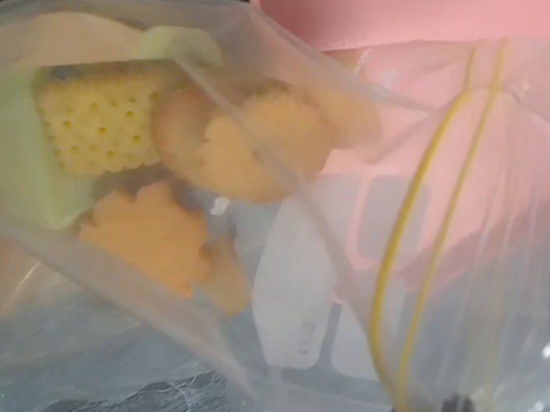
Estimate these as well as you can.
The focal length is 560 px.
farther from lens, the spot at column 414, row 405 or the spot at column 421, row 50:
The spot at column 421, row 50.
range the spot at column 303, row 31 to the spot at column 119, row 84:
6.0 centimeters.
the spot at column 119, row 84 distance from viewpoint:
18.6 centimeters.
range the spot at column 144, row 139 to the spot at column 414, row 405:
13.2 centimeters.
lens-to-spot at column 354, row 14 distance:
19.6 centimeters.
lens-to-spot at column 308, row 24 distance:
19.5 centimeters.
